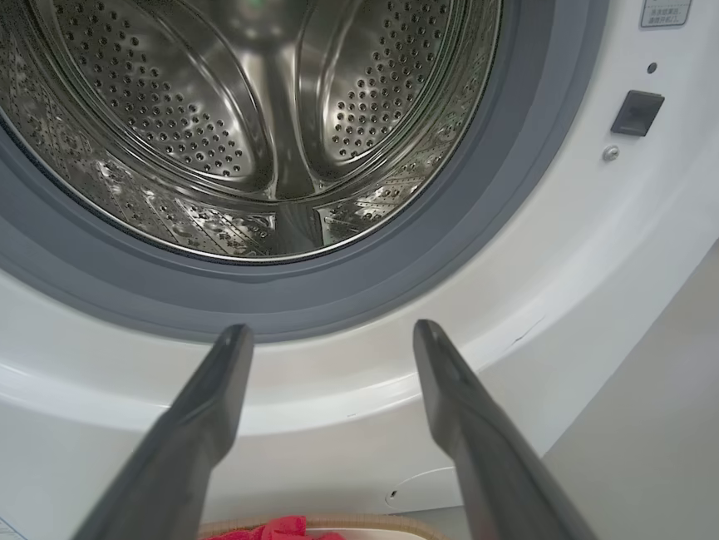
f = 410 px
Query: Judging from the image, how far is the point at column 104, row 462 from the point at column 529, row 206 (cm)?
Result: 34.8
Query: How far is the point at column 529, row 206 from where the picture was taken (cm)?
Result: 24.2
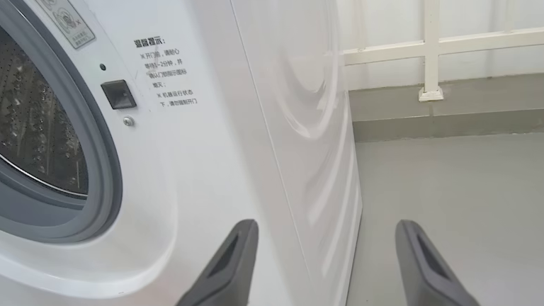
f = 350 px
Query: Judging from the image, how far is the point at column 155, row 163 from the point at column 484, row 39 (cm)?
Result: 105.2
Query: How far is the point at column 155, row 163 from where the picture was taken (cm)?
Result: 32.3
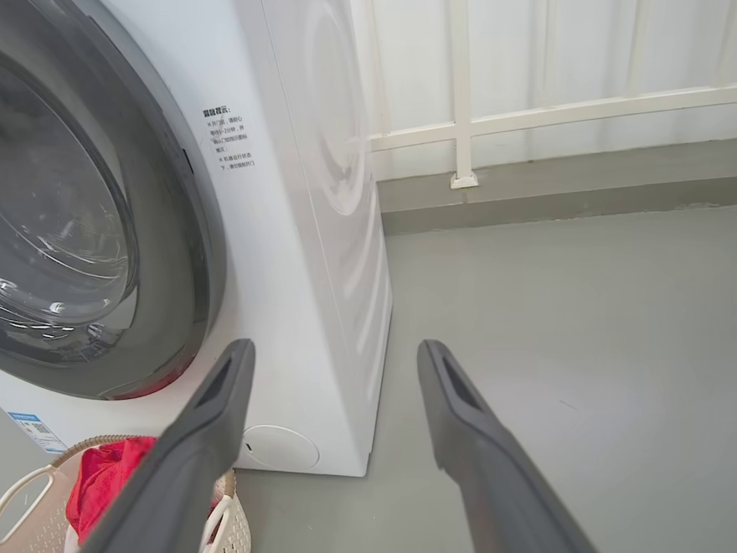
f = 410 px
Query: Judging from the image, how far is the door at column 180, row 236 from the point at column 381, row 369 (cm)?
Result: 47.8
Query: How far is the door at column 180, row 236 from where the picture was taken (cm)?
Result: 32.9
